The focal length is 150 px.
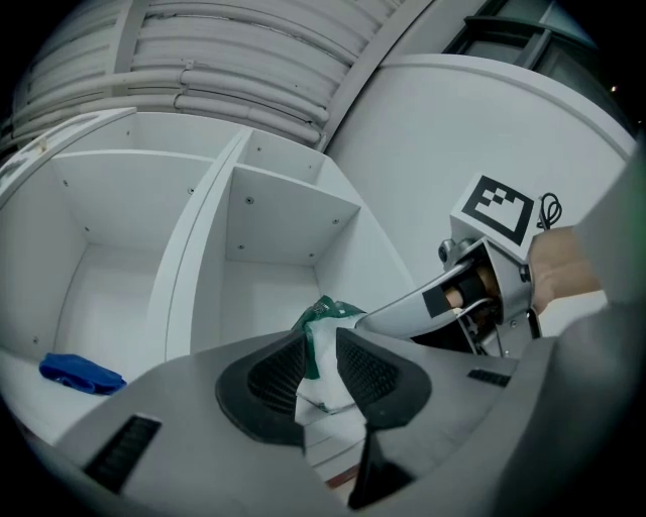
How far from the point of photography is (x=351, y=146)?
92.3cm

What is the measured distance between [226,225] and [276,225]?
97 mm

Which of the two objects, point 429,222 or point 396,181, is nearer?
point 429,222

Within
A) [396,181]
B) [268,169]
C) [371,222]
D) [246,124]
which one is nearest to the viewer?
[371,222]

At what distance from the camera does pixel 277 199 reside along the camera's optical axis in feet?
0.83

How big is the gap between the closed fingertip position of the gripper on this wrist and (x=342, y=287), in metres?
0.24

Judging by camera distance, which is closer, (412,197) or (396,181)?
(412,197)

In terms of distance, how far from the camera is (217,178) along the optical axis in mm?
152

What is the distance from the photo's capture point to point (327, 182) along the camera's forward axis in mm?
456

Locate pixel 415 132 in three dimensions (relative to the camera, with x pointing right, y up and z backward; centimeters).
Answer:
(42.4, 57.4, -52.3)

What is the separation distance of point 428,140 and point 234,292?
87.3 centimetres

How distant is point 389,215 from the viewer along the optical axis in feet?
2.10

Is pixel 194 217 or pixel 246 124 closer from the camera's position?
pixel 194 217

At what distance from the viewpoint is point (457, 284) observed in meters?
0.09

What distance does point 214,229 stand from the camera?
0.449ft

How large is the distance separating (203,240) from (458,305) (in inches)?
7.75

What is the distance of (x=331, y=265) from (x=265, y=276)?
0.563ft

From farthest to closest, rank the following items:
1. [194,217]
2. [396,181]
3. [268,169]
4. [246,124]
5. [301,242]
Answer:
[246,124], [396,181], [268,169], [301,242], [194,217]

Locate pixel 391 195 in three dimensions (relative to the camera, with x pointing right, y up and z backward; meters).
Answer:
(0.311, 0.283, -0.637)

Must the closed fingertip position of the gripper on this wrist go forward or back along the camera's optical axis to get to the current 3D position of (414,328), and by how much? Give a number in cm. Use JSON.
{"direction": "back", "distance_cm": 1.9}

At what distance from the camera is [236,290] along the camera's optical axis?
31.4 centimetres

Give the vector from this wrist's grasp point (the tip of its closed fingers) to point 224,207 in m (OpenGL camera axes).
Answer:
(-0.147, 0.123, -0.078)

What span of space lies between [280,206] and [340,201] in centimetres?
11.8

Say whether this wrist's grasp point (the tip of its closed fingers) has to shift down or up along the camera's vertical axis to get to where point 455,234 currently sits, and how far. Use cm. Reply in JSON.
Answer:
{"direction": "up", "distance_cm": 7.2}

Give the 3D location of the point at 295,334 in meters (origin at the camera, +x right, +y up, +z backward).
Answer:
(-0.019, -0.052, -0.095)

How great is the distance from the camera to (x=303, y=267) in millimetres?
452

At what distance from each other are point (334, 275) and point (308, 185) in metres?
0.22
